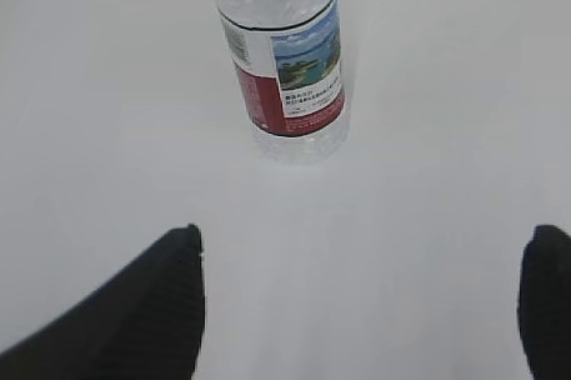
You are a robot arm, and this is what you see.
Relative to the end effector, the bottle seen at (274, 5) falls on the left.
Counting only the direction the gripper points, the bottle seen at (274, 5) is ahead of the jaw tips by 18.8 cm.
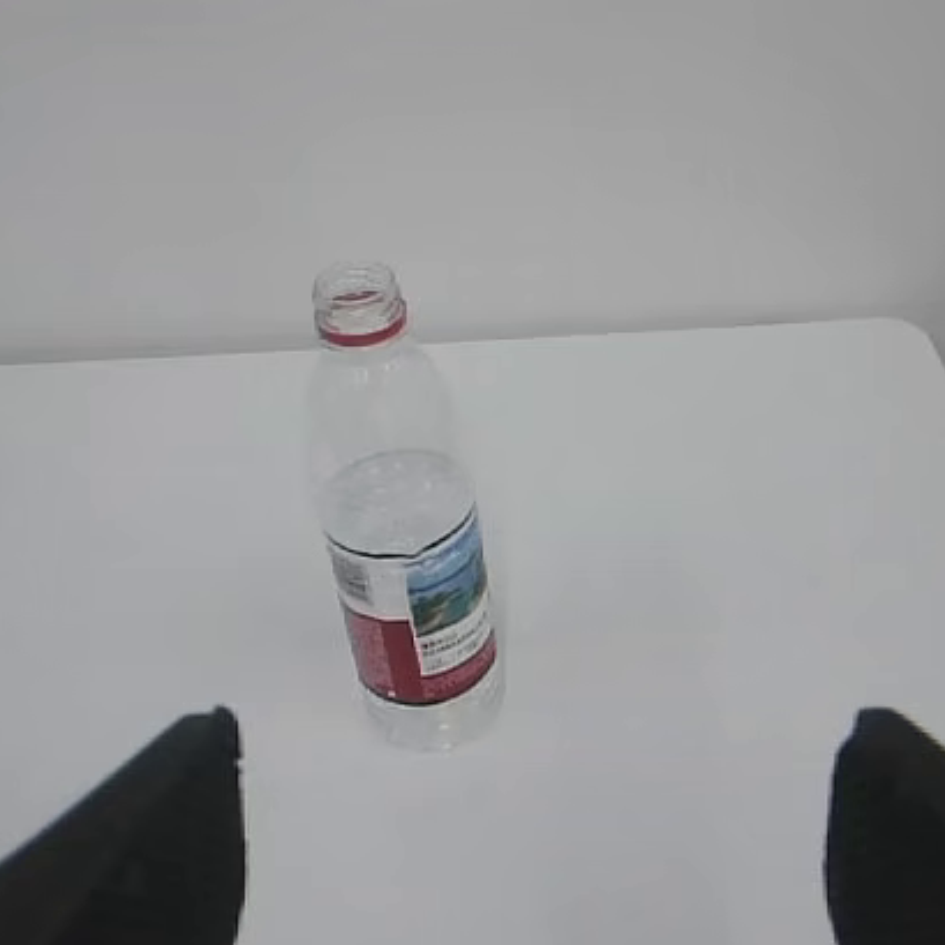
Relative to the end effector, the bottle seen at (400, 514) falls on the left.
Counting only the direction the gripper points, the bottle seen at (400, 514) is ahead of the jaw tips by 27.4 cm.
